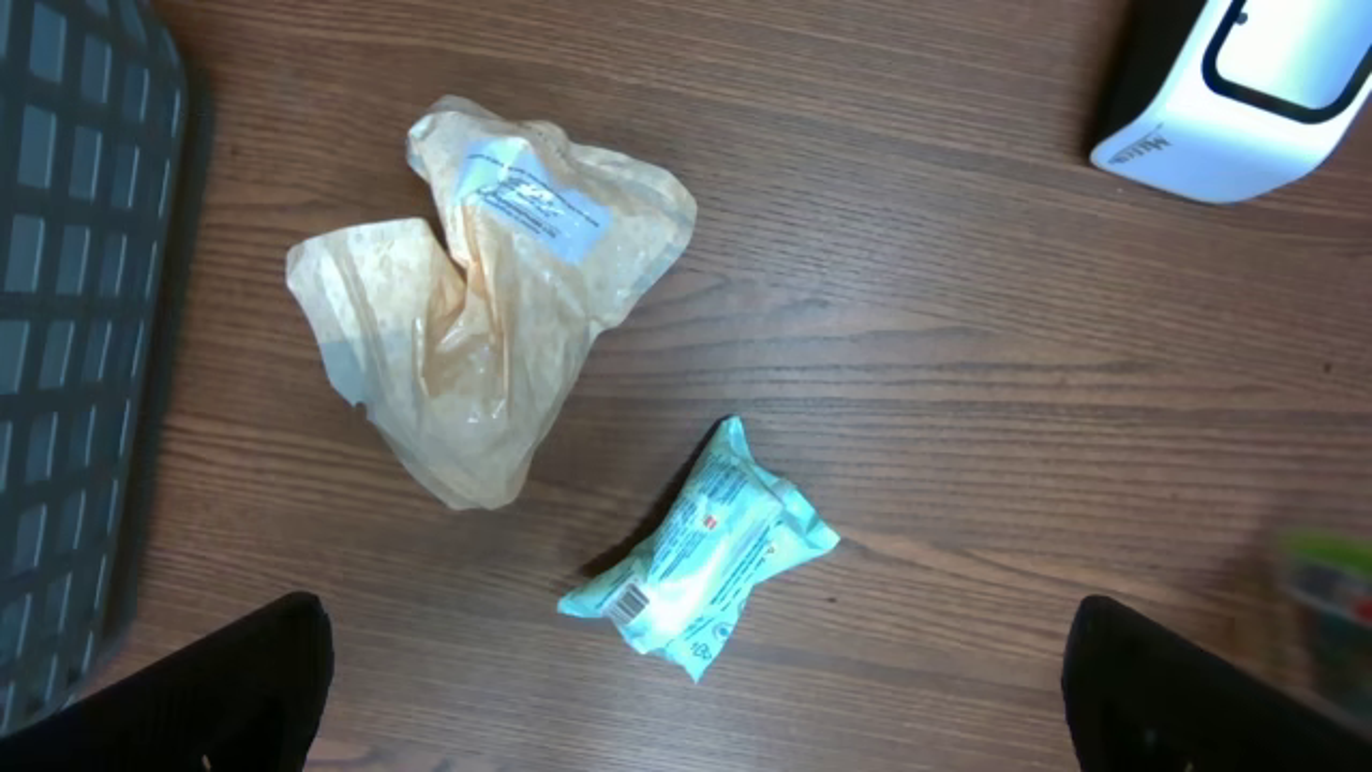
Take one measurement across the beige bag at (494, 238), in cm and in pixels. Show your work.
Actual size ≈ 16.0 cm
Opposite edges: (372, 419), (565, 135)
Apparent size = √((565 - 372)² + (419 - 135)²) = 343 px
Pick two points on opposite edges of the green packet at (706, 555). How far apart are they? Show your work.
Actual size ≈ 11.3 cm
Opposite edges: (625, 637), (784, 478)
Apparent size = √((784 - 625)² + (637 - 478)²) = 225 px
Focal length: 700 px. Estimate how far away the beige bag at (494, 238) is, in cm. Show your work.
Distance = focal length · actual size / apparent size = 700 · 16.0 / 343 = 32.7 cm
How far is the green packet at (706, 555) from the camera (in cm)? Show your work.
Distance = focal length · actual size / apparent size = 700 · 11.3 / 225 = 35.2 cm
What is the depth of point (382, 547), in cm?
36.9
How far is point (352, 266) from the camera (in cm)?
29.0
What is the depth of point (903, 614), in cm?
38.9
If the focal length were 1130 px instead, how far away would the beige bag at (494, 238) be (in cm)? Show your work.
Distance = focal length · actual size / apparent size = 1130 · 16.0 / 343 = 52.7 cm
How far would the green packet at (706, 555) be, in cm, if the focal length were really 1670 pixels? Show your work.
Distance = focal length · actual size / apparent size = 1670 · 11.3 / 225 = 83.9 cm
